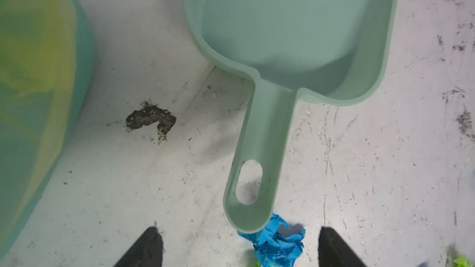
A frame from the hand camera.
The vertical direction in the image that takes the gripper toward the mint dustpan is up.
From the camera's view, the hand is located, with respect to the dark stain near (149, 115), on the right.
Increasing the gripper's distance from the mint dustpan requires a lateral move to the left.
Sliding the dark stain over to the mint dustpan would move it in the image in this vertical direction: up.
